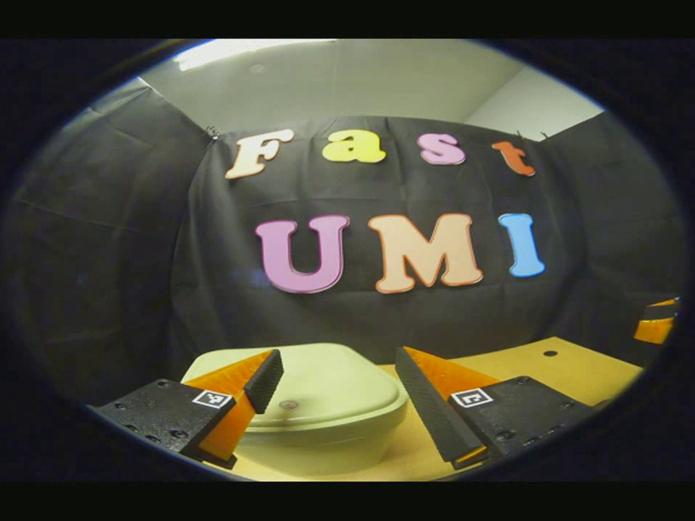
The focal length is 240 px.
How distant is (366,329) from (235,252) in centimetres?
53.0

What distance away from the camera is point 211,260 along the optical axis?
28.80 inches

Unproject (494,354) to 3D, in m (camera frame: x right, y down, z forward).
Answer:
(0.523, 0.372, 0.618)

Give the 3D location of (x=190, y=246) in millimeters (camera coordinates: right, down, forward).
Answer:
(-592, -63, 715)

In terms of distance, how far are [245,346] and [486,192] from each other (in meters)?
1.103

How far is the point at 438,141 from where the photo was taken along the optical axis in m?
0.767

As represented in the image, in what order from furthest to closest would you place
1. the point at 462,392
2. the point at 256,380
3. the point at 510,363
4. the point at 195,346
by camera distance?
the point at 195,346 > the point at 510,363 > the point at 256,380 > the point at 462,392

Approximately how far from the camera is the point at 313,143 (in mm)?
794

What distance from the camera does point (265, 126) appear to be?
85.7 centimetres

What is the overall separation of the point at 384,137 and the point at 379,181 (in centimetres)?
26.6

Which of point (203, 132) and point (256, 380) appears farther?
point (203, 132)

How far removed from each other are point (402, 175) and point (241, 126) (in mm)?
1078

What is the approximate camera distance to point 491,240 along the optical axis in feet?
2.109

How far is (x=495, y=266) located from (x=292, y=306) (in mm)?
682

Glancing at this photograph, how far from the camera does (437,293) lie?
659mm

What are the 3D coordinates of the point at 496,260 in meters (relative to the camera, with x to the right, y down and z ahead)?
(0.488, 0.000, 0.634)

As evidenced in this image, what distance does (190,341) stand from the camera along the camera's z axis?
682 millimetres

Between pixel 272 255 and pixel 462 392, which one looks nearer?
pixel 462 392

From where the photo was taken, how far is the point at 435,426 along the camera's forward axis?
6.6 centimetres

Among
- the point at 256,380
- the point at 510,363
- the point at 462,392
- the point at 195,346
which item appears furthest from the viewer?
the point at 195,346

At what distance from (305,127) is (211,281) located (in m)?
0.821

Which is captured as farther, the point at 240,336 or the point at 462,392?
the point at 240,336

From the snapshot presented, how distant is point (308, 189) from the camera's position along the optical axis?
73.3 centimetres
